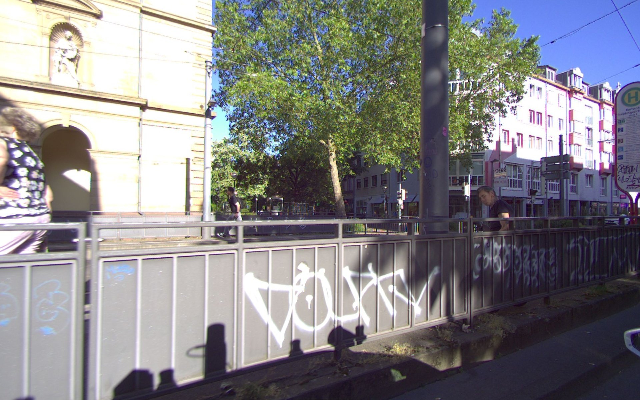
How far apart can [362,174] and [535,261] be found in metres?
46.4

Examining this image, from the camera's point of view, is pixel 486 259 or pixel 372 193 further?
pixel 372 193

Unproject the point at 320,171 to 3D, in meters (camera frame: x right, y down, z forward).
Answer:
(-0.15, -2.95, 32.91)

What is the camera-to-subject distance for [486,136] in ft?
84.8

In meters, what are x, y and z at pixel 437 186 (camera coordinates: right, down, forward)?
(1.05, -0.14, 3.00)

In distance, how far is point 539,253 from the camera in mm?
3679

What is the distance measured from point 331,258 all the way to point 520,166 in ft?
110

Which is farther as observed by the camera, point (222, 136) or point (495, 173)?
point (222, 136)

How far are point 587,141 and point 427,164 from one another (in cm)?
5287

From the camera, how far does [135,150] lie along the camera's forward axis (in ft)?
51.5

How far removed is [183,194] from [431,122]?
53.9 ft

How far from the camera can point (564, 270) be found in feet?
13.2

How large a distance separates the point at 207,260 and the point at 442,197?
673 centimetres

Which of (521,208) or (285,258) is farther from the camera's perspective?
(521,208)

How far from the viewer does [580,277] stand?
4218 millimetres

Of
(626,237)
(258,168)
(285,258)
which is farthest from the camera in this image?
(258,168)

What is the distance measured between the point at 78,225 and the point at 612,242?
619cm

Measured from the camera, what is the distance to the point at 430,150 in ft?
9.91

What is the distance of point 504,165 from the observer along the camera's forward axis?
101ft

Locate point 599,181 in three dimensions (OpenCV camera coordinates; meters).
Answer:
(38.22, -2.83, 45.32)

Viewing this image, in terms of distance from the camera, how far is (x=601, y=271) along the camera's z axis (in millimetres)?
4530

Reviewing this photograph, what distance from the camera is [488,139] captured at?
2631 cm

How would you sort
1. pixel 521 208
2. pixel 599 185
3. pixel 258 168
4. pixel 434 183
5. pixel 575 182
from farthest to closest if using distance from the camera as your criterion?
pixel 599 185 > pixel 575 182 > pixel 521 208 > pixel 258 168 > pixel 434 183
